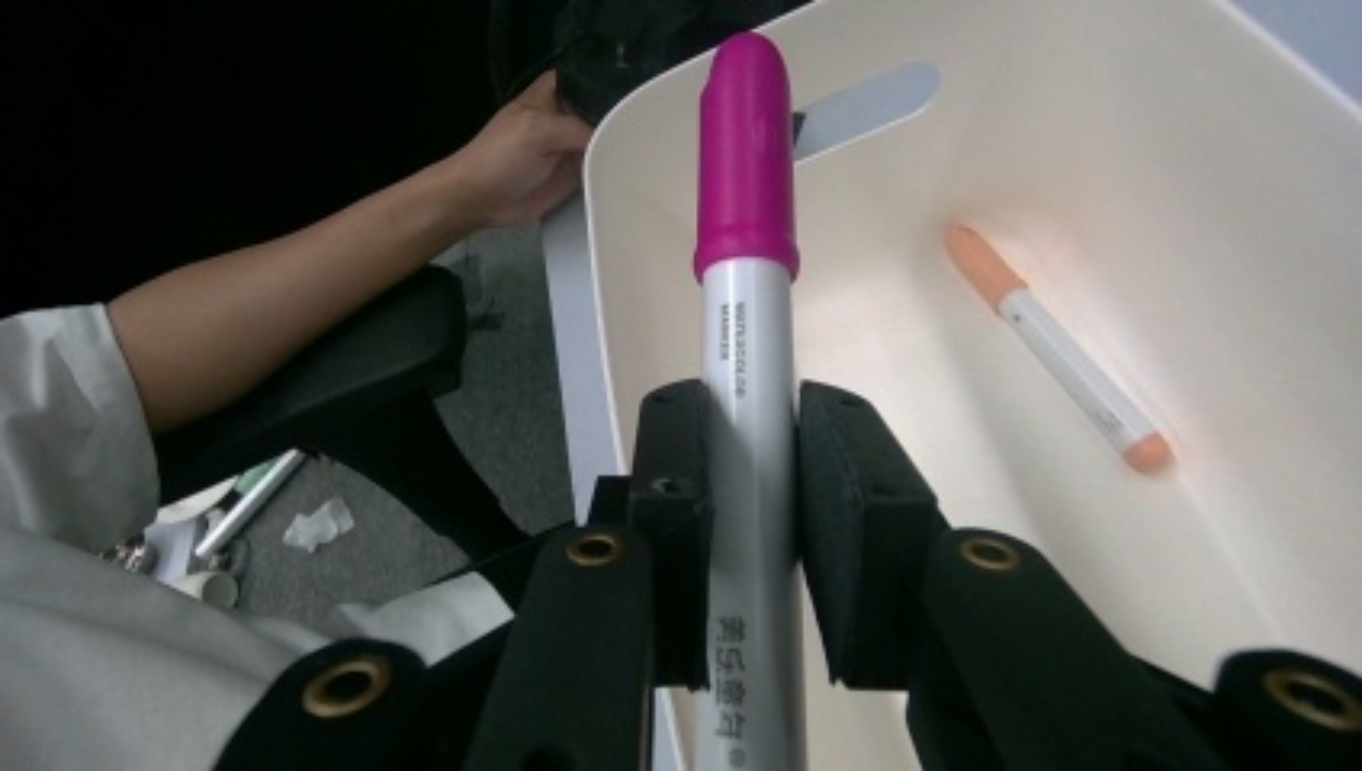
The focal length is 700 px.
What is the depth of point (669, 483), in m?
0.077
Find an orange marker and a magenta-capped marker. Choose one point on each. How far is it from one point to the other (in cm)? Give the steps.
Orange marker: pixel (1122, 425), depth ≈ 26.2 cm
Magenta-capped marker: pixel (743, 101), depth ≈ 13.7 cm
Difference in the image plane ≈ 17.0 cm
Depth difference = 26.2 − 13.7 = 12.5 cm
Straight-line distance = √(difference in the image plane² + depth difference²) = √(17.0² + 12.5²) = 21.1 cm
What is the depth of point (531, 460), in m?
1.240
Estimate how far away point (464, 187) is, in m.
0.404
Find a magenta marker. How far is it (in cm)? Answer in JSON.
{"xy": [750, 711], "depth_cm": 8.4}
